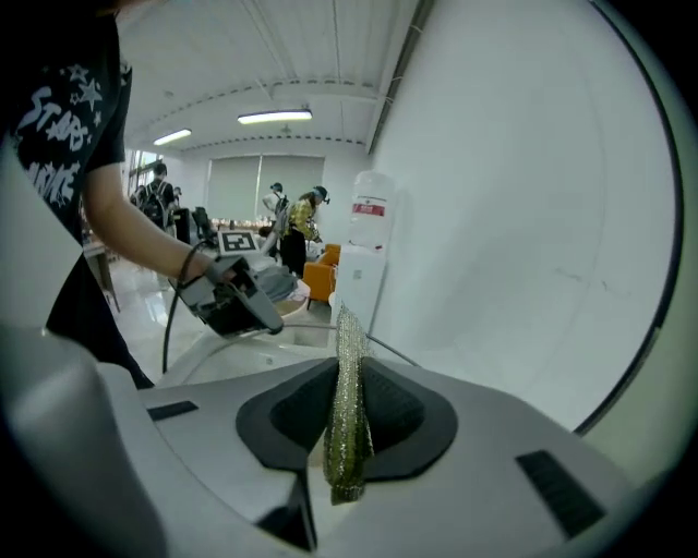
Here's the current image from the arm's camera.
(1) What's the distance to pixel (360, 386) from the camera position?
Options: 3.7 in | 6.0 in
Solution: 3.7 in
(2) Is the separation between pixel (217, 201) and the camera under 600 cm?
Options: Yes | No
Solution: Yes
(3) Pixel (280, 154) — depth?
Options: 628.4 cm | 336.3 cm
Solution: 336.3 cm
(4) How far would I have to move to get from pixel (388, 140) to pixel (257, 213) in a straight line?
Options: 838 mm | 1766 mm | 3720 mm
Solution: 3720 mm
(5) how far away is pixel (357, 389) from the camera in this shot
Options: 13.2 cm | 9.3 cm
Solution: 9.3 cm
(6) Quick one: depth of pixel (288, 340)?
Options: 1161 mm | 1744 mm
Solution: 1161 mm
